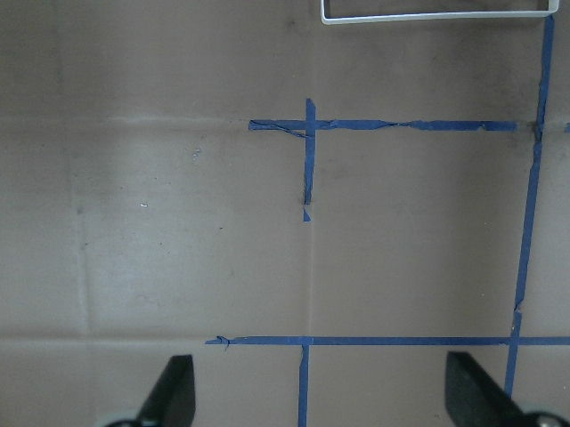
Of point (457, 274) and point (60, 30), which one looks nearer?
point (60, 30)

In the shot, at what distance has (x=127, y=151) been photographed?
1.415 ft

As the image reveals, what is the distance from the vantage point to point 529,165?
438 mm

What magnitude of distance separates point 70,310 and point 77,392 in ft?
0.340

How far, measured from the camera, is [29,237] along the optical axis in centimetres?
44.7

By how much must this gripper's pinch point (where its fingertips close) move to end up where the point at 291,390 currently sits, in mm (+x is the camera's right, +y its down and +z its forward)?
(-6, 150, 324)

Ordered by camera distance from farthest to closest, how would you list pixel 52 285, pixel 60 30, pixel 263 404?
pixel 263 404, pixel 52 285, pixel 60 30

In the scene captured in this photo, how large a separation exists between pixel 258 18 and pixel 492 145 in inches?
10.78

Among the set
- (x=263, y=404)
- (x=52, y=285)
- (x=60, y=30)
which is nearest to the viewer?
(x=60, y=30)

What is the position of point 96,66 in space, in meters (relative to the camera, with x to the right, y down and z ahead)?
(-0.191, -0.148, 0.415)

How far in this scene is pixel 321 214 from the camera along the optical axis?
446 mm

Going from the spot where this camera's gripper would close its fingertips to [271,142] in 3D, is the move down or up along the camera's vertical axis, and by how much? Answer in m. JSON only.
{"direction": "up", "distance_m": 0.131}

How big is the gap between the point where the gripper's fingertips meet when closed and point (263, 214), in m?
0.293

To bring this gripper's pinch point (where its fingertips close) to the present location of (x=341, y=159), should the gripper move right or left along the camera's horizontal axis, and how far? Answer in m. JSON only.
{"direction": "right", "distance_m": 0.046}

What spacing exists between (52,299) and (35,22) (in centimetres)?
29.0

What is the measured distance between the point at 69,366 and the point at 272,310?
0.244 m

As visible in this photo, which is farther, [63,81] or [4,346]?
[4,346]

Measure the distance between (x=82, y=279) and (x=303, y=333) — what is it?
0.252m

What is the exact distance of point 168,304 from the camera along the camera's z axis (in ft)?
1.519

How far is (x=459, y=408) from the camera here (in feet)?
0.440

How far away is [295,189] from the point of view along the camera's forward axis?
0.441 meters

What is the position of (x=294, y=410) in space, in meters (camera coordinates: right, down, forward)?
(0.009, 0.233, 0.489)

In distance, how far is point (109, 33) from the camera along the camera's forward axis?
0.410 metres

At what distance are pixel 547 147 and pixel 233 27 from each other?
0.347m

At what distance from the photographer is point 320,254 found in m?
0.454

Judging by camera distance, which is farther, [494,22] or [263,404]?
[263,404]

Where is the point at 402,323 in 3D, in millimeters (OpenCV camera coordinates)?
(131, 125, 470)
